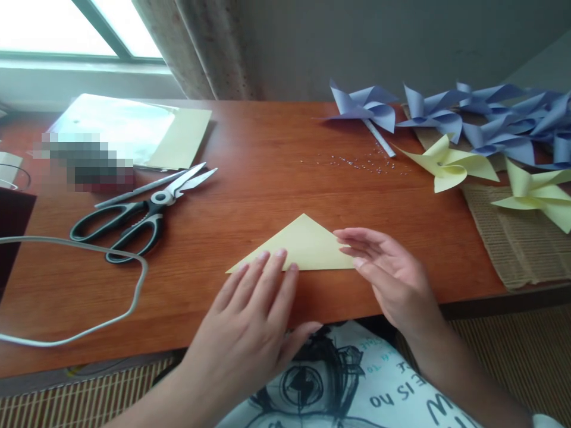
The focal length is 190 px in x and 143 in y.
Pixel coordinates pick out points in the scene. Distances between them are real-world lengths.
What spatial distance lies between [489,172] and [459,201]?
8.2 cm

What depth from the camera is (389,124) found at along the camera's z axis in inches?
12.57

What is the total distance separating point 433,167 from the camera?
300 millimetres

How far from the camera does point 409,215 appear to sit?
28.3cm

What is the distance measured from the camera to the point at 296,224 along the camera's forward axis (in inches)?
10.80

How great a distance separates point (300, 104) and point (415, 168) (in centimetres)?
26.8

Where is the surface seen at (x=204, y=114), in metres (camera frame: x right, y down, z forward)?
(-0.131, -0.217, 0.322)

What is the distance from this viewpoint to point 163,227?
0.270 meters

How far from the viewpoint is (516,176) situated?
27.7 cm

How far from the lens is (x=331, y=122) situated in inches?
13.36

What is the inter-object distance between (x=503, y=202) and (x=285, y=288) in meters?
0.401

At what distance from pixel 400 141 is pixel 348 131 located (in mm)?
107

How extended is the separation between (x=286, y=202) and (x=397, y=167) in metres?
0.217

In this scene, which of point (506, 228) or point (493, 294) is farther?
point (506, 228)

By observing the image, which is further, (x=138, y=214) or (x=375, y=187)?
(x=375, y=187)

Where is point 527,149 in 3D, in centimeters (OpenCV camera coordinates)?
(44.8, -16.0, 29.6)

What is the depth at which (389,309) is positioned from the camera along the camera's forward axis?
0.550 feet

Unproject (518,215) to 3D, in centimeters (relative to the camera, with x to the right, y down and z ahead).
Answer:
(40.2, 0.3, 28.2)

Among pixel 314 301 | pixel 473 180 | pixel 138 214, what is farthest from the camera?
pixel 473 180

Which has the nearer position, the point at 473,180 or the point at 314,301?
the point at 314,301

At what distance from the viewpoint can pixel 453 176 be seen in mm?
291

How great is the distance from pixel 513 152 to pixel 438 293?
1.249 feet

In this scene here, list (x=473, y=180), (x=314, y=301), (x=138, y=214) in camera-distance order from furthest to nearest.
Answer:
(x=473, y=180) → (x=138, y=214) → (x=314, y=301)
